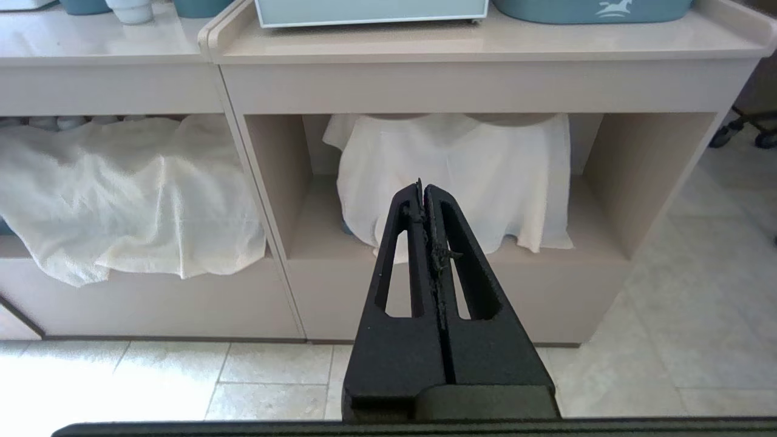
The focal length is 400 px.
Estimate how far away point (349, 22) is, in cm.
64.5
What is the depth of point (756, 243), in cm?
146.3
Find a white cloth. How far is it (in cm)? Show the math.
Pixel: (492, 158)
Edge pixels: (338, 184), (569, 183)
Size in the image = sqrt((569 - 338)^2 + (184 - 183)^2) = 231 px
Actual size: about 51.9 cm
Depth = focal length * actual size / size in the image = 400 * 51.9 / 231 = 89.9 cm
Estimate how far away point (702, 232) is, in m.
1.498
